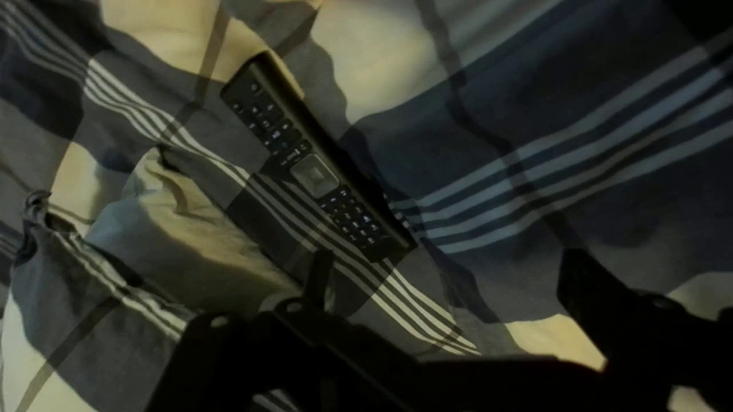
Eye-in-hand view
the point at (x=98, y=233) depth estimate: 36.0 centimeters.
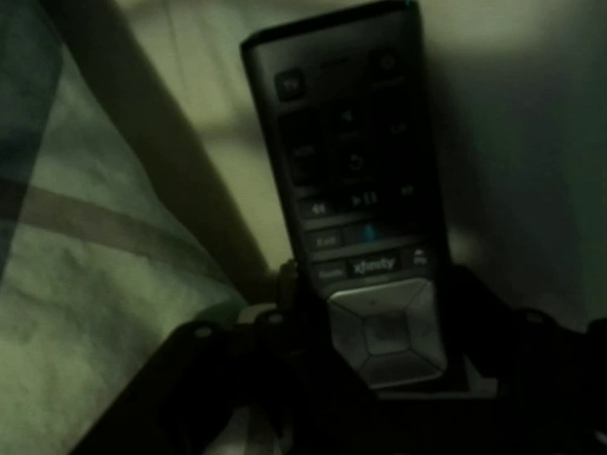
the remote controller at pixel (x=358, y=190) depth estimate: 13.1 centimeters.
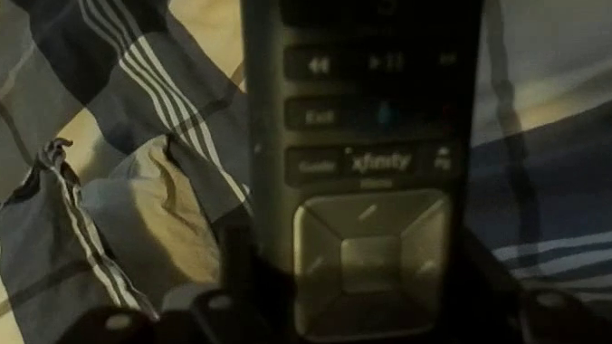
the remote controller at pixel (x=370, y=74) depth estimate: 12.7 centimeters.
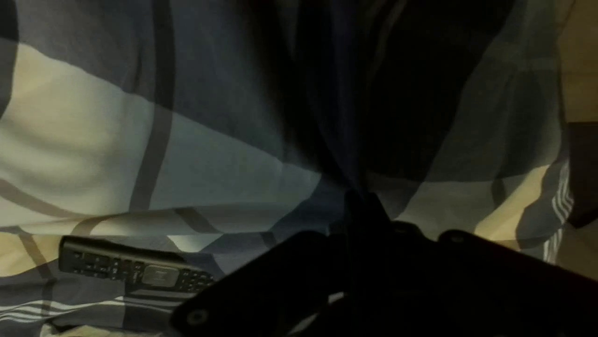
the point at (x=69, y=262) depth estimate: 33.2 centimeters.
